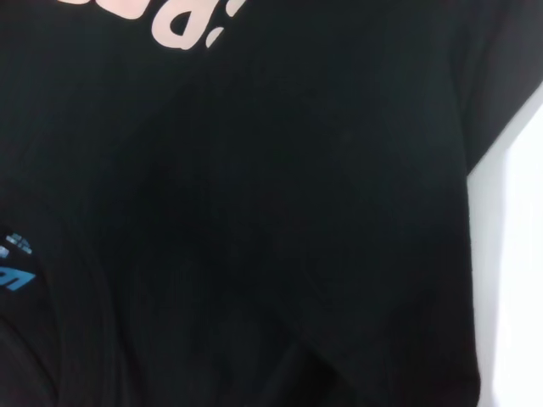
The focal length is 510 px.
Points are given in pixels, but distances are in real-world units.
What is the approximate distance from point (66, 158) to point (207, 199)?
0.278 ft

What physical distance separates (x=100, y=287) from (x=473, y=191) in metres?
0.171

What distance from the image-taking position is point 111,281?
0.240 m

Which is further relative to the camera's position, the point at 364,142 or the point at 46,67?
the point at 46,67

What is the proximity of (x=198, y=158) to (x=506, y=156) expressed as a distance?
135 mm

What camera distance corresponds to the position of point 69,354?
9.32 inches

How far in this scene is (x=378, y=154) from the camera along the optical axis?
217 mm

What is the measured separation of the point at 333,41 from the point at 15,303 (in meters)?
0.197

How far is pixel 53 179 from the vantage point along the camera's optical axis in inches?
10.46

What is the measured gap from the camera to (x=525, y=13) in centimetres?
21.7

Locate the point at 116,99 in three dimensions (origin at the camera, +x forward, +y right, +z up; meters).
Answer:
(0.269, -0.083, 0.055)

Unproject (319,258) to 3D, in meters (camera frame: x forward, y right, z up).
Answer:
(0.215, 0.018, -0.023)

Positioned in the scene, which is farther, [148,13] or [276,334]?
[148,13]

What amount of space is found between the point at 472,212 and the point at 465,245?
0.015 meters

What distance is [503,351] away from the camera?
7.63 inches

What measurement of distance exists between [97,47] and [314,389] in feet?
0.691

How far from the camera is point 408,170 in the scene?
0.213 meters

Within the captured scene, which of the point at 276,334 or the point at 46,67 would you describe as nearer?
the point at 276,334

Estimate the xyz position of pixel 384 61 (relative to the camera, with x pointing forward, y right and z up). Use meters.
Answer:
(0.228, 0.048, 0.063)

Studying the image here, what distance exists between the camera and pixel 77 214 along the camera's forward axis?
255 millimetres

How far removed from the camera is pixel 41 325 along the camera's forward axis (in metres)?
0.245

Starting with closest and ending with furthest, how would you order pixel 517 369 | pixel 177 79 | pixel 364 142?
1. pixel 517 369
2. pixel 364 142
3. pixel 177 79

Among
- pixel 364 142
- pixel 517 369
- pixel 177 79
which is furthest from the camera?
pixel 177 79
